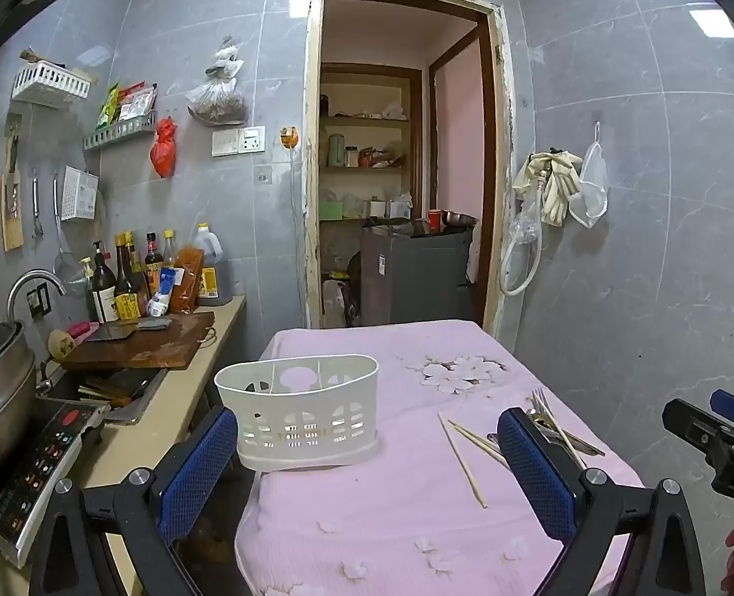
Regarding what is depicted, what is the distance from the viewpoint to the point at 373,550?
0.227 meters

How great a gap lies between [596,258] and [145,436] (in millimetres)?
1182

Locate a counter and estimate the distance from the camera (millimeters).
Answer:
(188, 388), 480 millimeters

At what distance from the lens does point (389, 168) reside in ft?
7.404

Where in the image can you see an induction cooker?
(40,475)

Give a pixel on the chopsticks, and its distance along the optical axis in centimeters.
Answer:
[462,462], 34.7 centimeters

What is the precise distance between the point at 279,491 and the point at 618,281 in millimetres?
969

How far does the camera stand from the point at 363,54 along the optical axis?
5.959 ft

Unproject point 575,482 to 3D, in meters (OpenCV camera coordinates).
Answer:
(0.055, 0.047, 0.059)

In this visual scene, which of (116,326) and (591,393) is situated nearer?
(116,326)

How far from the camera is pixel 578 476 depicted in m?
0.061

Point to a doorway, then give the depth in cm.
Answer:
[399,167], 224.6 cm

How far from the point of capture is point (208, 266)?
0.849 meters

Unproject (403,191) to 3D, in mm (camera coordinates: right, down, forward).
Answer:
(282, -827, 2335)

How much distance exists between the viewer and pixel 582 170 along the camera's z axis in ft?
2.323

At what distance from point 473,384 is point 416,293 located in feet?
3.271

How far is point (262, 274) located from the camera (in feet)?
3.239

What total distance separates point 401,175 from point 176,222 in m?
1.826

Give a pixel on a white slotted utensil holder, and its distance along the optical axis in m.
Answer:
[299,414], 0.316 m

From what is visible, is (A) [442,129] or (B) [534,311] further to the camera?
(A) [442,129]

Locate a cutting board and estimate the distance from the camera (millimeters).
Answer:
[142, 342], 582 millimeters

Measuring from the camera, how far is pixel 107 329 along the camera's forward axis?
0.640 m

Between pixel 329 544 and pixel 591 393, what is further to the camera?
pixel 591 393
